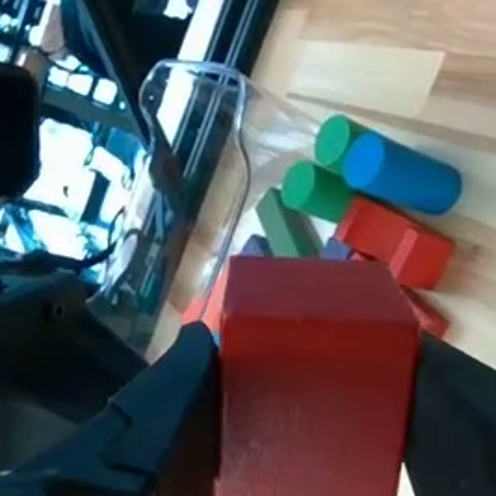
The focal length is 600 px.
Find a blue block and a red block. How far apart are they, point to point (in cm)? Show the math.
Blue block: pixel (392, 173), depth ≈ 30.9 cm
Red block: pixel (318, 322), depth ≈ 9.0 cm
Difference in the image plane ≈ 8.2 cm
Depth difference = 30.9 - 9.0 = 21.9 cm
Straight-line distance = √(difference in the image plane² + depth difference²) = √(8.2² + 21.9²) = 23.4 cm
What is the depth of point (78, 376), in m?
0.140
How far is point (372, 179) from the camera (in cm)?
30.7
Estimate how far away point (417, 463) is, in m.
0.091
